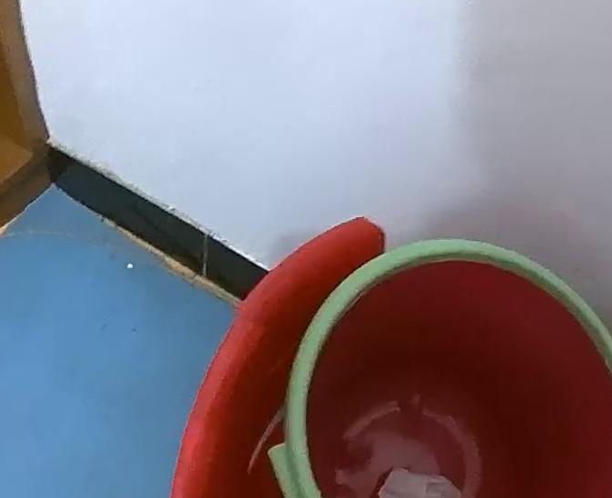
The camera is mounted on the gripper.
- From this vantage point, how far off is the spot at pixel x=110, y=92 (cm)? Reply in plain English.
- From the viewpoint of this photo, the spot at pixel x=110, y=92 is 66.5 centimetres away.
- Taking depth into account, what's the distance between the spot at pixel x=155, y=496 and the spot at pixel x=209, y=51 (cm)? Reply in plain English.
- The Euclidean distance from the spot at pixel x=155, y=496 to the spot at pixel x=209, y=51 measures 57.0 centimetres.
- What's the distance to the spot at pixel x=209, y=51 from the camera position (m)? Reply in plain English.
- In this image, the depth of the spot at pixel x=209, y=51 is roughly 0.537 metres.
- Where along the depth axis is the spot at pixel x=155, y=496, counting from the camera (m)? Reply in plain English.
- The distance between the lens and the spot at pixel x=155, y=496 is 0.695 metres.
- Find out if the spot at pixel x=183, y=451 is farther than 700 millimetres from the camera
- No
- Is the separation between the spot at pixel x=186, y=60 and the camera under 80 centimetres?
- Yes
